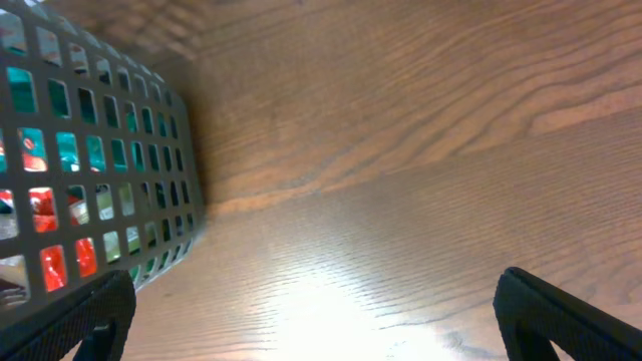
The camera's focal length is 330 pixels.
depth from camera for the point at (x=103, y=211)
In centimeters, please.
24 cm
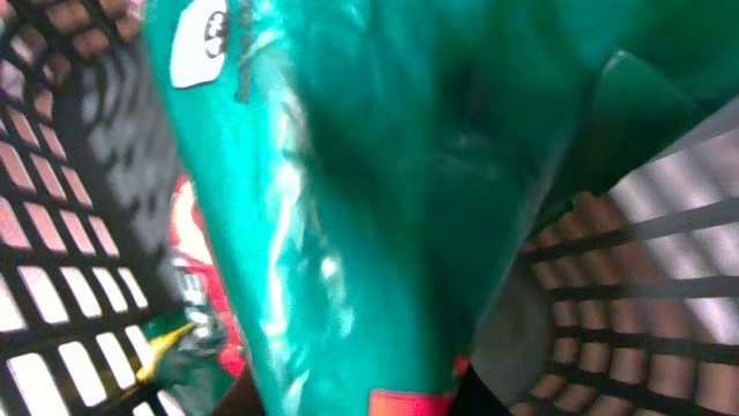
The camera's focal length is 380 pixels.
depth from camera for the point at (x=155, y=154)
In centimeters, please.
30 cm
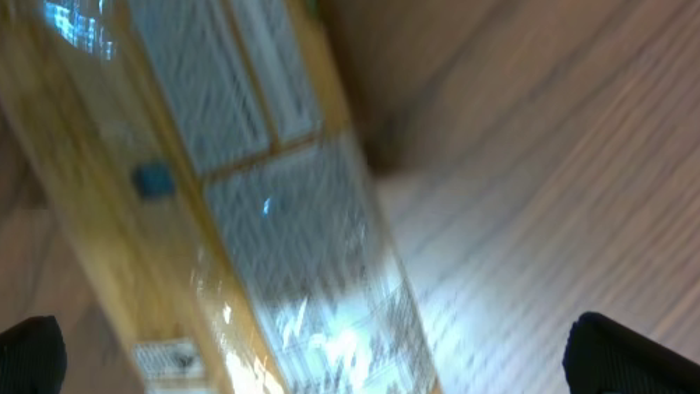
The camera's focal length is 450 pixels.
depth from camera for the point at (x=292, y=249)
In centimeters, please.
11 cm
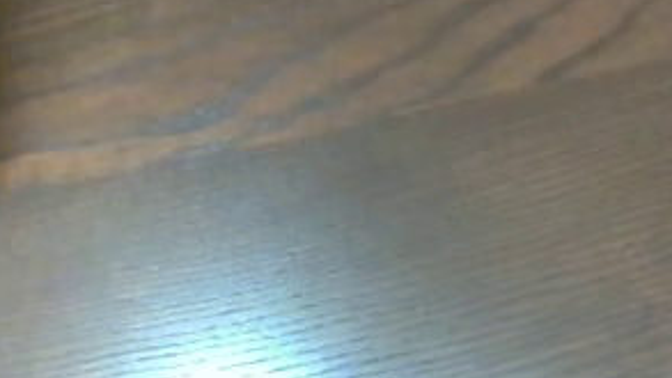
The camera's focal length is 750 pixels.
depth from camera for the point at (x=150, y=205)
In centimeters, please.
36 cm
